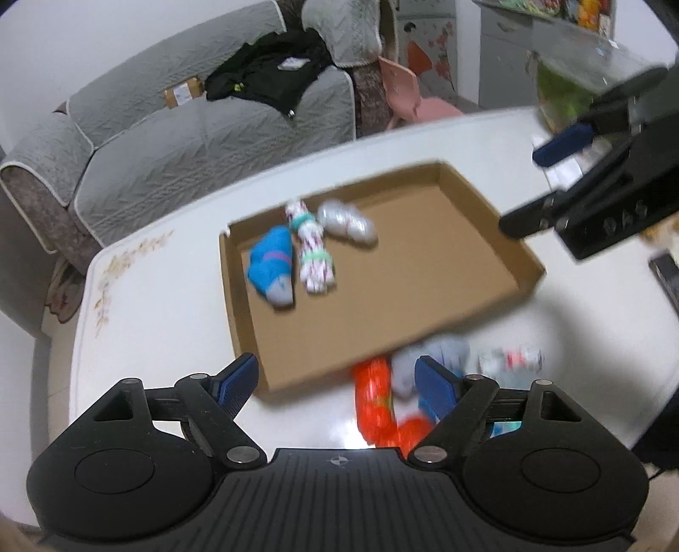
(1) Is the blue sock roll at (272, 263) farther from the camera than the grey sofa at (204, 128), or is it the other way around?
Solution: I think the grey sofa.
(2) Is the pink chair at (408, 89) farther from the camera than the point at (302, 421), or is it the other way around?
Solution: I think the pink chair at (408, 89).
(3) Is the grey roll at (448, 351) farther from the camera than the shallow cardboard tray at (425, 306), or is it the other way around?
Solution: I think the shallow cardboard tray.
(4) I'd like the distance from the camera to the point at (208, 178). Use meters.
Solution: Estimated at 0.949 meters.
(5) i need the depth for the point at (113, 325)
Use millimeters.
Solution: That's 392 millimeters.
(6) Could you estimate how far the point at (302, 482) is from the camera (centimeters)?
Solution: Roughly 5.5 centimeters.
